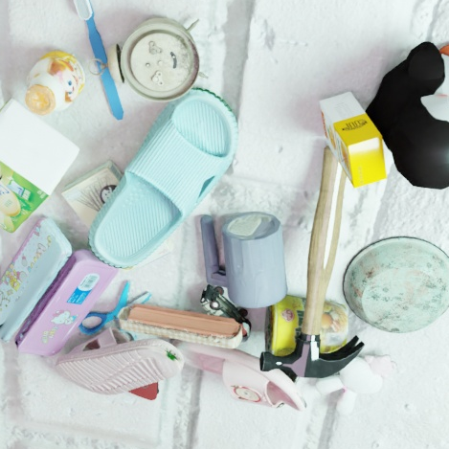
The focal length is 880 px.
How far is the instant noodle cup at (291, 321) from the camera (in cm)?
123.6
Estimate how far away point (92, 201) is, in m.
1.19
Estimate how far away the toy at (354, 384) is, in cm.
131.0
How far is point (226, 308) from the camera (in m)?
1.25
